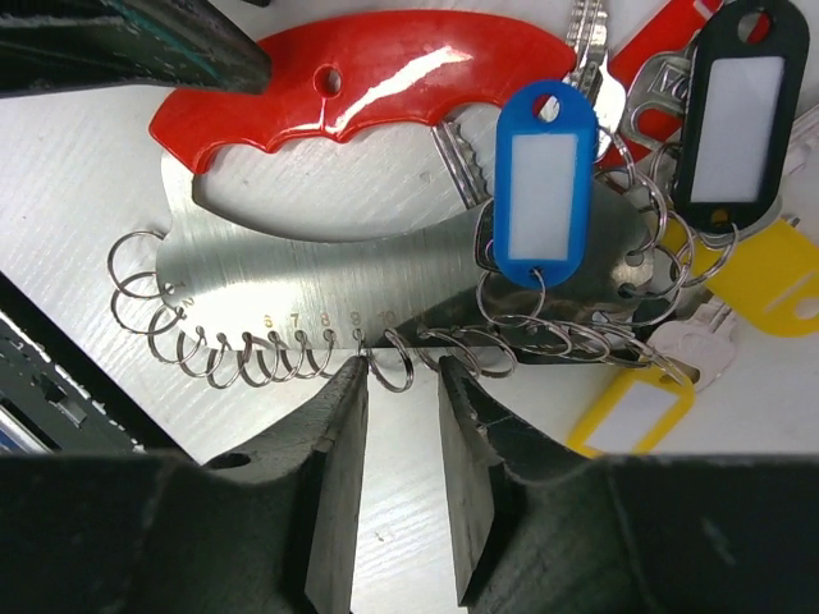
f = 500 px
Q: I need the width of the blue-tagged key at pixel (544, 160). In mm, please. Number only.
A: 22
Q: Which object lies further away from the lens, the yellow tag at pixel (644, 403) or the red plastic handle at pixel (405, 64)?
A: yellow tag
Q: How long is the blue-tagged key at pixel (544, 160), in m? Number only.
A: 0.045
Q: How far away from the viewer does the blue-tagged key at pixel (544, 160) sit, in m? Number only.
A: 0.115
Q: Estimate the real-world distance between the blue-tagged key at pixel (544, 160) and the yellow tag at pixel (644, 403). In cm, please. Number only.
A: 7.7
